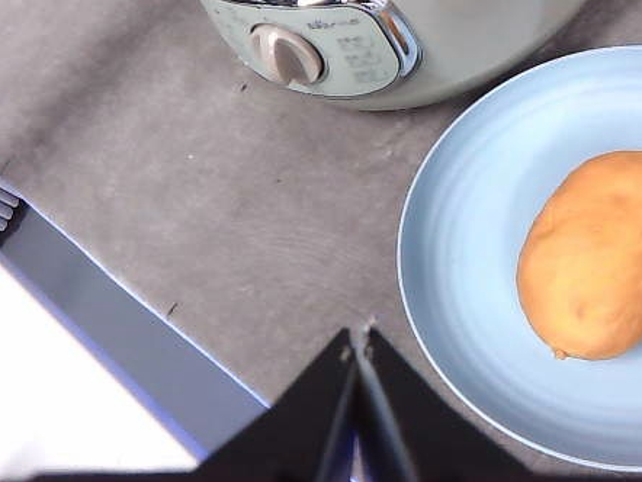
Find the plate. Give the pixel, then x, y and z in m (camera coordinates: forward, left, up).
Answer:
[494,177], at (0.343, -0.092, 0.034)

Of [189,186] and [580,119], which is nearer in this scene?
[580,119]

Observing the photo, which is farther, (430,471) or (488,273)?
(488,273)

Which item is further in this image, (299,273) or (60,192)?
(60,192)

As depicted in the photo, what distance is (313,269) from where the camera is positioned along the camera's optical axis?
374 millimetres

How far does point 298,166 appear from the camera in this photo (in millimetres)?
406

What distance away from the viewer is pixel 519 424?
0.28 m

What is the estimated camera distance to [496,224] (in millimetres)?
334

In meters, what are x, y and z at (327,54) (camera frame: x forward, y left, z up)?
(0.313, -0.003, 0.090)

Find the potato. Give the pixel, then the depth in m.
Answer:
[606, 251], 0.251 m

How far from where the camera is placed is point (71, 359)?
43.5 centimetres

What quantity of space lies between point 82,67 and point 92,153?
90 mm

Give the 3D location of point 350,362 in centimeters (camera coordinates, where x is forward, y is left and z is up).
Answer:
(11.3, -0.5, -2.1)

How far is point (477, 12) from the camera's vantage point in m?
0.30

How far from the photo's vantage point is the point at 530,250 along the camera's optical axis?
273 mm

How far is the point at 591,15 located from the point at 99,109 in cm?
35.2

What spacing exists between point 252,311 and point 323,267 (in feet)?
0.16

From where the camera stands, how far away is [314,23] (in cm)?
29.9

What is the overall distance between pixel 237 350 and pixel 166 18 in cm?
28.5
